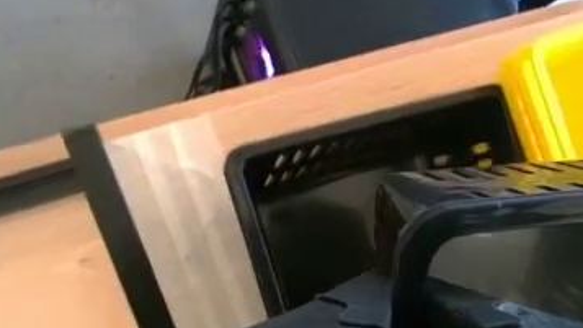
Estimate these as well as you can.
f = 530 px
what depth is the spot at pixel <85, 284> at
Answer: 13.8 inches or so.
How much is the distance from the spot at pixel <25, 312> to the spot at pixel <302, 118>?
Answer: Just about 9.0 inches.
The spot at pixel <338, 229>: less than 4.5 inches from camera?
Answer: No
Say the depth of the spot at pixel <302, 118>.
Answer: Approximately 9.5 inches.
Looking at this photo, is the spot at pixel <72, 253> or the spot at pixel <462, 5> farther from where the picture was taken?
Answer: It's the spot at pixel <462, 5>.
Along the viewing direction, how far away is the spot at pixel <25, 312>?
Answer: Around 13.4 inches.
Roughly how far is the spot at pixel <72, 253> from the spot at pixel <53, 216> in the actual scene?
Answer: ~1.1 inches
